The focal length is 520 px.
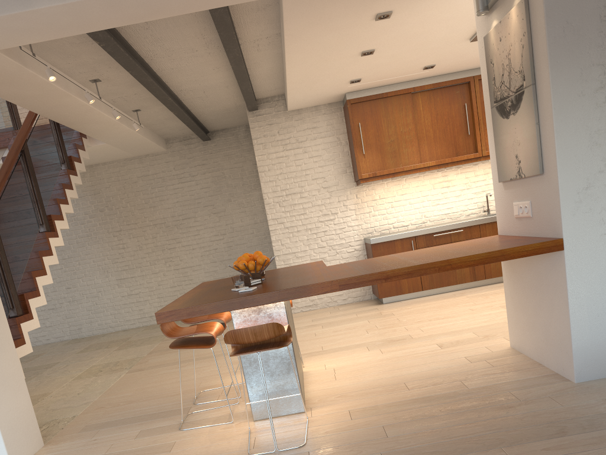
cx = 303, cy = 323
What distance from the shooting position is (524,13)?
9.87ft

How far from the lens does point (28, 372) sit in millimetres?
6957

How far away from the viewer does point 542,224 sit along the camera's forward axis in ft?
10.9

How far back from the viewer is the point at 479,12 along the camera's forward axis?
3.44 metres

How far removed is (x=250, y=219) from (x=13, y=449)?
610cm

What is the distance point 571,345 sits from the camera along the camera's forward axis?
3.22 m

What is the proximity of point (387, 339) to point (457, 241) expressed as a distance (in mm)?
2456

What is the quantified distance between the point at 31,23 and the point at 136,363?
3900 millimetres

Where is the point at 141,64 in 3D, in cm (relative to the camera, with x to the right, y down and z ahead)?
(-154, -246, 490)

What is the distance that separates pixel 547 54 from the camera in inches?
114

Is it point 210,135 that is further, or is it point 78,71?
point 210,135

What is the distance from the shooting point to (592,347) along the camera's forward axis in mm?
3216

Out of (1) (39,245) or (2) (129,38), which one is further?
(1) (39,245)

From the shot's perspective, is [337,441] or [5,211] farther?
[5,211]

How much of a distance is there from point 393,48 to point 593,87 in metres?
2.78

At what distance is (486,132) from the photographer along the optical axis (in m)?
6.83

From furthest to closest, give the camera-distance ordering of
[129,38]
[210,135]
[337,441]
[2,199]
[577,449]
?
[210,135]
[2,199]
[129,38]
[337,441]
[577,449]

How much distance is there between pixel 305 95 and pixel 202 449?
16.0 feet

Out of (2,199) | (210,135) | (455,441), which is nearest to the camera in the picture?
(455,441)

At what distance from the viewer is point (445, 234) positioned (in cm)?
690

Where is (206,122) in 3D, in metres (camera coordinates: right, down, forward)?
(-1.48, -3.10, 7.95)

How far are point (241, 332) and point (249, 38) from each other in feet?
10.9

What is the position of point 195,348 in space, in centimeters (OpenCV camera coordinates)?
(-74, 17, 357)
